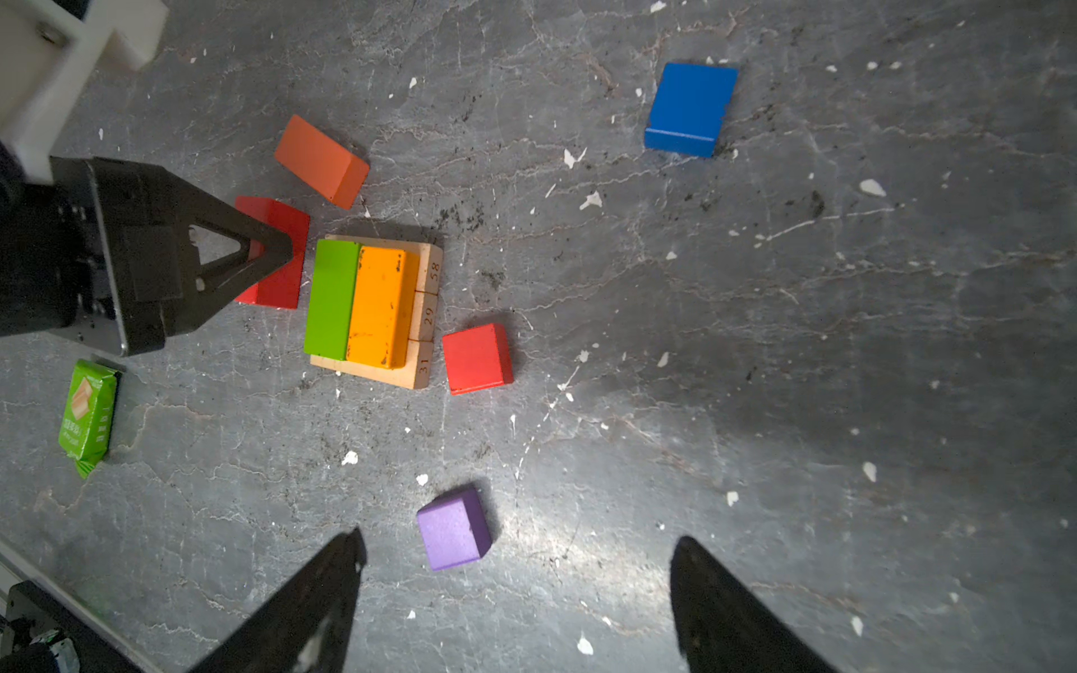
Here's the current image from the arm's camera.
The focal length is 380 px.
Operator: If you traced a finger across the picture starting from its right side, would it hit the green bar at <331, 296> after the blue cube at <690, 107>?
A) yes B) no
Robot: A
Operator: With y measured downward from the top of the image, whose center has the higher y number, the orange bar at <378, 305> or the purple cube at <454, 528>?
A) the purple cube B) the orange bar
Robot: A
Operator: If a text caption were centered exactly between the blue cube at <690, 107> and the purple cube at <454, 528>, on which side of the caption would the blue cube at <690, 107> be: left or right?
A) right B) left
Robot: A
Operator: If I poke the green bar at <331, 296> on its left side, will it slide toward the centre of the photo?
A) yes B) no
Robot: A
